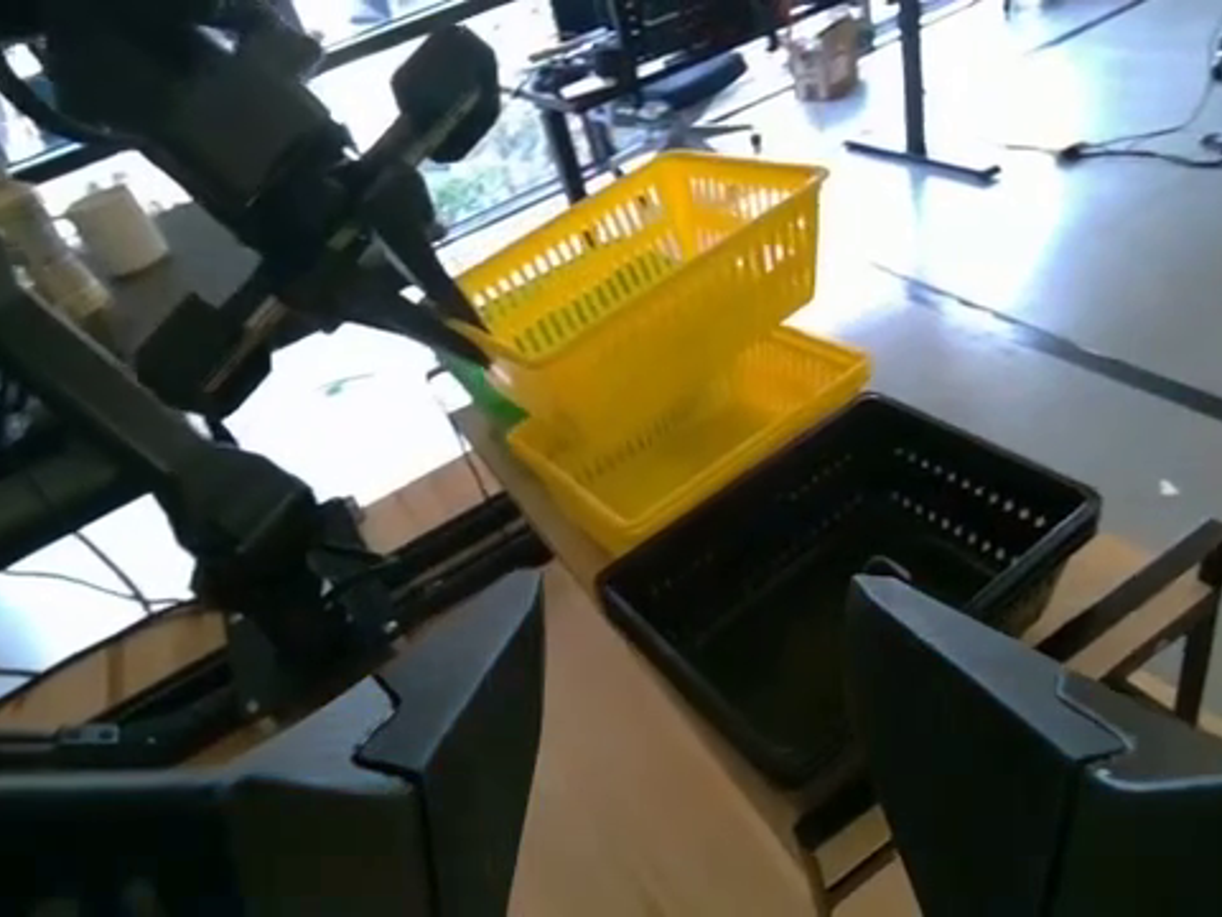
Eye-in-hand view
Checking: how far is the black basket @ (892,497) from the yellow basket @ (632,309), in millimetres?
150 millimetres
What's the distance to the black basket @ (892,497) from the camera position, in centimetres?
38.3 centimetres
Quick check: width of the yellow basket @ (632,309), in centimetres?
16.5 centimetres
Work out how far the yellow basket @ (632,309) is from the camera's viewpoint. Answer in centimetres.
34.6 centimetres
